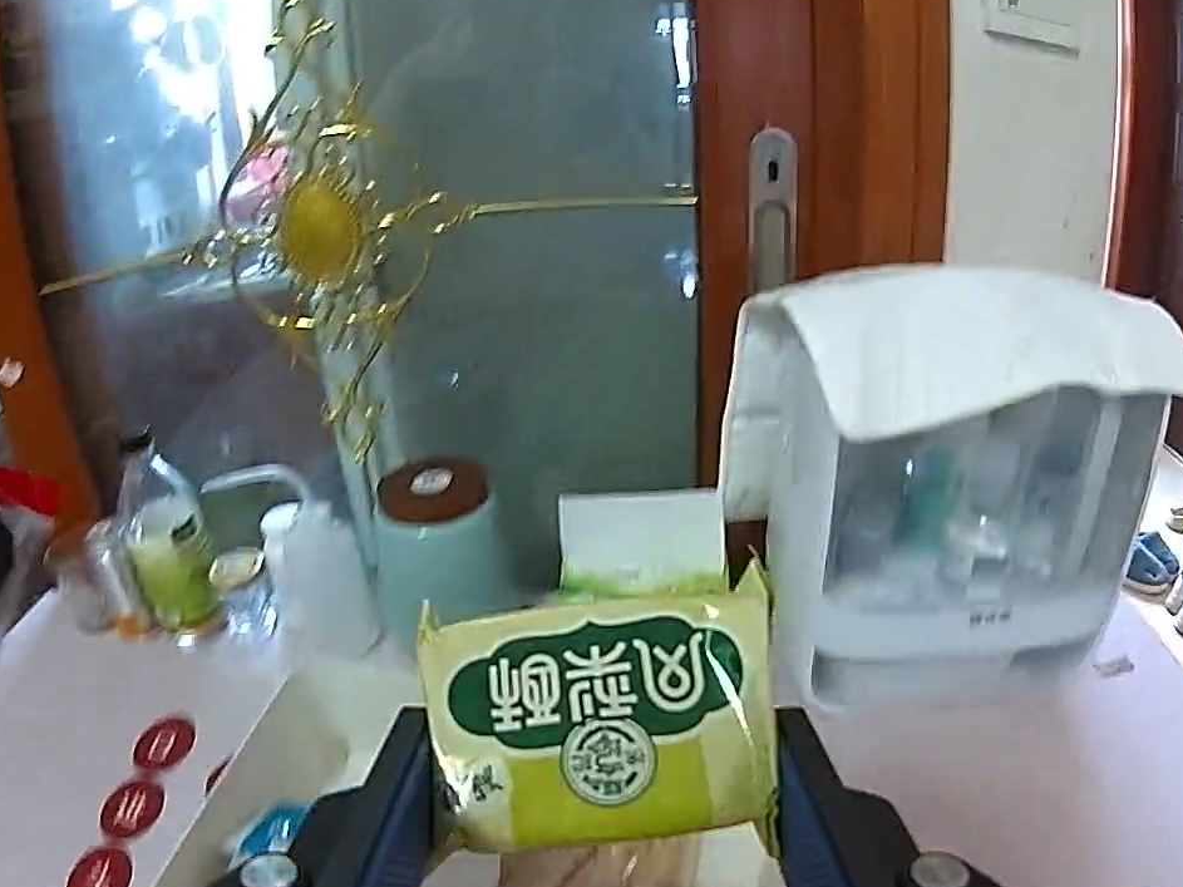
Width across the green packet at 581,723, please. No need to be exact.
Best guess: 36 mm.
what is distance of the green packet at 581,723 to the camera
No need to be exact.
That's 110 mm.
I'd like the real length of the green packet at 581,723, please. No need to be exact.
It's about 50 mm long.
